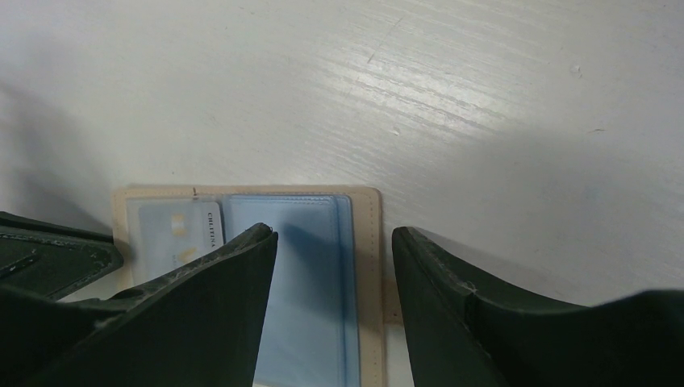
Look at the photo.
What's the camera depth reading for the light blue card near (174, 233)? Answer in cm. Number only.
19.8
distance from pixel (397, 109) to pixel (62, 201)? Answer in cm. Number only.
22.8
Which of pixel (62, 201) and the blue sleeve near (310, 266) is the camera farther from?
pixel (62, 201)
Any idea how far pixel (527, 303) is from the blue sleeve near (310, 266)? Answer in cm. Number only.
11.6
Depth of pixel (613, 141) from the viewer? Answer in cm. Number only.
12.3
What distance is pixel (397, 109) from the camera at? Answer in cm. Number only.
14.9
Find the distance between pixel (419, 210) and the light blue card near (174, 233). Answer in cm. Number only.
13.9
Is pixel (527, 303) nearer the camera than pixel (294, 244), or is it the reverse?
pixel (527, 303)
